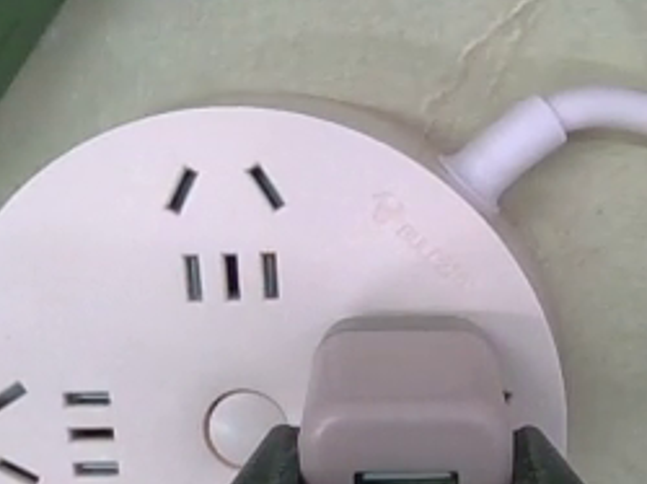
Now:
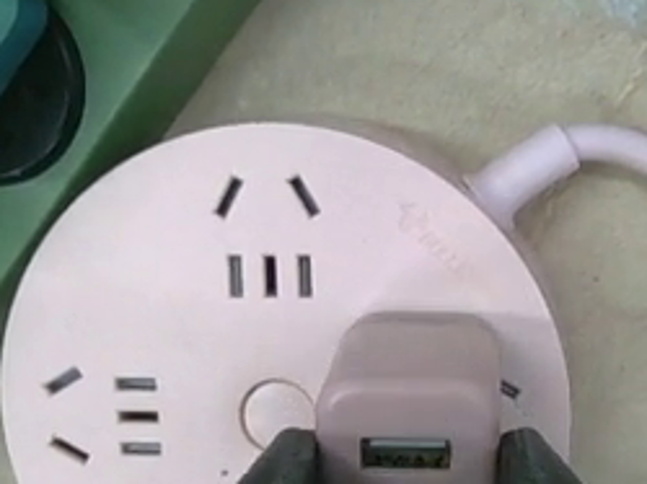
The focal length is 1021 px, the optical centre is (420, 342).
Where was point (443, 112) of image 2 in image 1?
out of view
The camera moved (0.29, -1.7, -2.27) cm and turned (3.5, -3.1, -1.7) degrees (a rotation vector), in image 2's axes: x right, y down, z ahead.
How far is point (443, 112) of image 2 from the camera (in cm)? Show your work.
In image 1: out of view, so can't triangulate
Estimated depth ~ 20.3 cm
